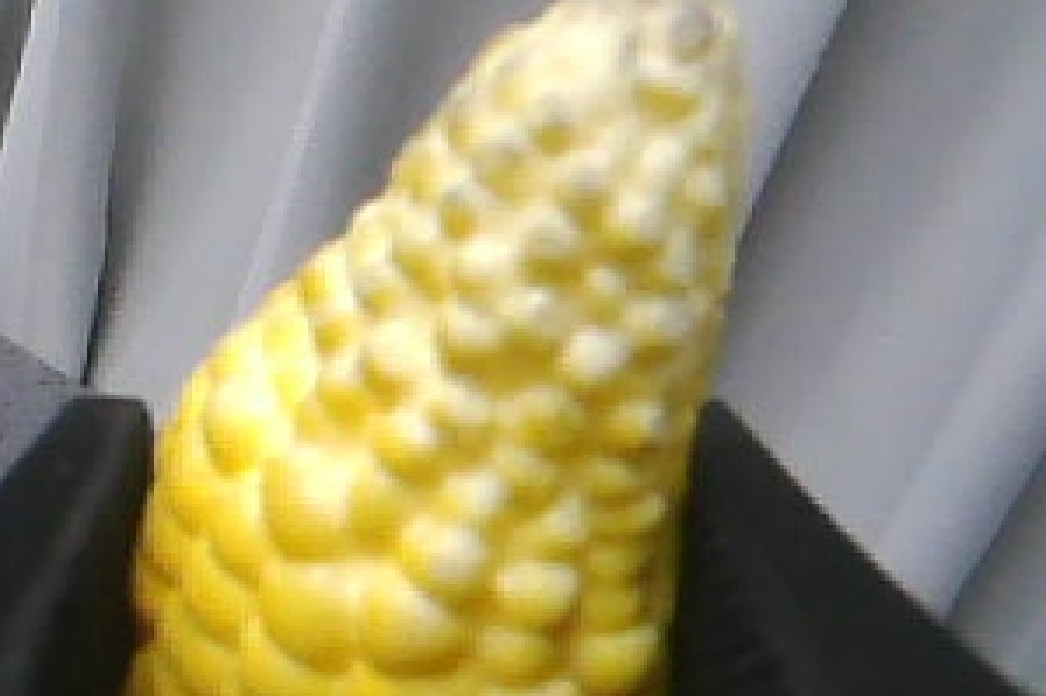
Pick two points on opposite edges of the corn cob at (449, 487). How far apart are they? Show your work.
Physical size ≈ 3.1 cm
Opposite edges: (161, 444), (677, 521)
Size in pixels = √((677 − 161)² + (521 − 444)²) = 522 px
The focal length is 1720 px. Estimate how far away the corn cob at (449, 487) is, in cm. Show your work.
Depth = focal length × physical size ÷ size in pixels = 1720 × 3.1 ÷ 522 = 10.2 cm
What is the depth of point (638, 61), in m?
0.093
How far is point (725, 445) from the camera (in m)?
0.107
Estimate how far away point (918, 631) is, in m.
0.087
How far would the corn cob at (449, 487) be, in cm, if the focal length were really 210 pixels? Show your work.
Depth = focal length × physical size ÷ size in pixels = 210 × 3.1 ÷ 522 = 1.2 cm
